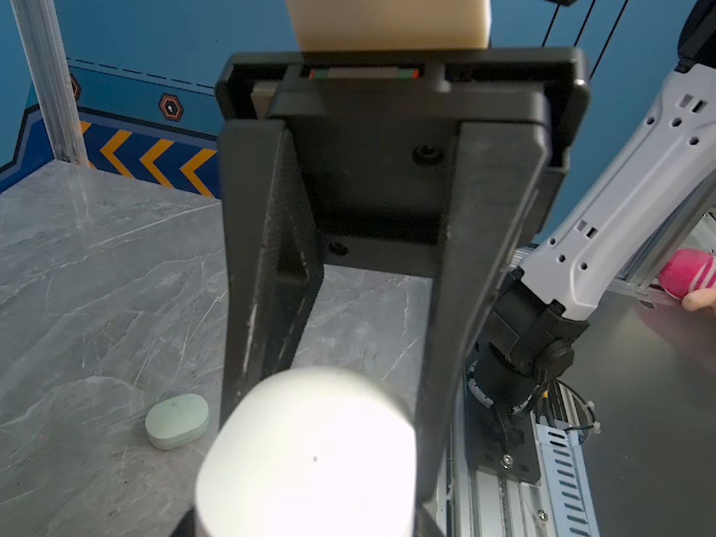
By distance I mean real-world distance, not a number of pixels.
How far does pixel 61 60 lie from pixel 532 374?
83.5 cm

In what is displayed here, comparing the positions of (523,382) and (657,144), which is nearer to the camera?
(657,144)

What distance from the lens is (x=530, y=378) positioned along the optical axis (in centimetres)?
45.4

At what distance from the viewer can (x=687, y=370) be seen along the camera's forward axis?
2.036ft

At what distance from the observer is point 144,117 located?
73.3 centimetres

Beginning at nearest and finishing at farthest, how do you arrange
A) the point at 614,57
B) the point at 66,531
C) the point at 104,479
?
the point at 66,531 < the point at 104,479 < the point at 614,57

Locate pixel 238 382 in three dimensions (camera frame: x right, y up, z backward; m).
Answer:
(-0.030, -0.026, -0.101)

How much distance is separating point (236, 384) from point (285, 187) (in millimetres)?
51

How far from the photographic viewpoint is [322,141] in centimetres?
11.8

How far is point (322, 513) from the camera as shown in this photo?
69 mm

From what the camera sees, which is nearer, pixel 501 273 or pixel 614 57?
pixel 501 273

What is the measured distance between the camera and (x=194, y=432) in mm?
388

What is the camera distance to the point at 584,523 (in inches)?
16.91

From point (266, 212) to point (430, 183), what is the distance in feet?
0.157

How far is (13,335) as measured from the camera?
1.447 feet

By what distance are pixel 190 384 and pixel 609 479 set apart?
1.464ft

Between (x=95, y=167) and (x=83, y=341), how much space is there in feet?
1.583

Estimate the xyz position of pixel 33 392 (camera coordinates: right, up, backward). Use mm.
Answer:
(-334, -119, -398)

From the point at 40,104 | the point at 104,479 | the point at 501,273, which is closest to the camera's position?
the point at 501,273

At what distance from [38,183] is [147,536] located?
59.4 cm

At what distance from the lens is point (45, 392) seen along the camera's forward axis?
40.1 centimetres

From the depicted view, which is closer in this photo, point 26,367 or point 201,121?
point 26,367

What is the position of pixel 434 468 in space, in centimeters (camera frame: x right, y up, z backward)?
(1.6, -4.0, -9.4)
